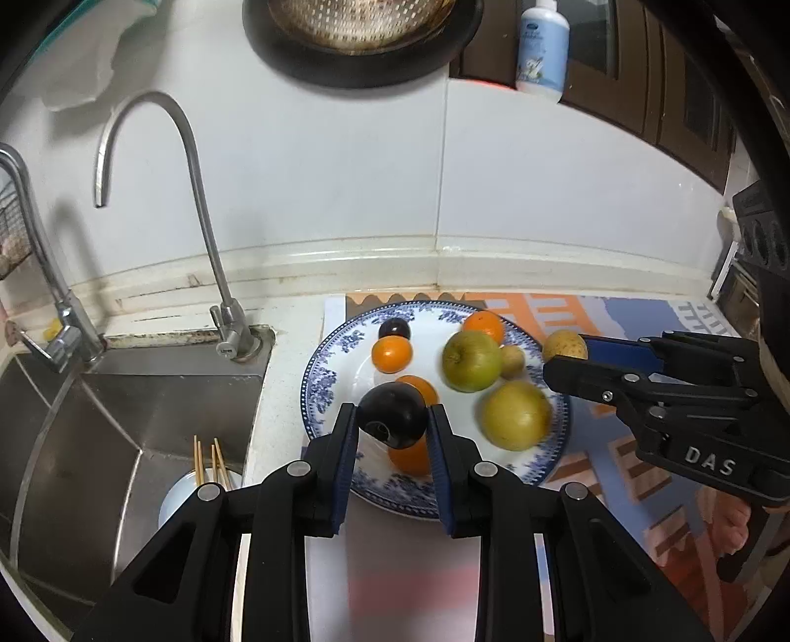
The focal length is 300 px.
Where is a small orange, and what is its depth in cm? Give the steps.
Pixel: (390, 353)
Opposite edges: (371, 354), (412, 354)
Apparent size = 412 − 371 = 41 px
Physical size ≈ 3.4 cm
Distance from the camera = focal length × physical size / apparent size = 300 × 3.4 / 41 = 24.9 cm
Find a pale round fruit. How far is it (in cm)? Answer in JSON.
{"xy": [517, 413], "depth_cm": 17.6}
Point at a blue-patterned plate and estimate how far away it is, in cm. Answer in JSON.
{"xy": [341, 373], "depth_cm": 24.9}
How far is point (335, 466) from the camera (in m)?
0.083
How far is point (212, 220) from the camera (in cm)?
29.3
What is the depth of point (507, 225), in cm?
33.7
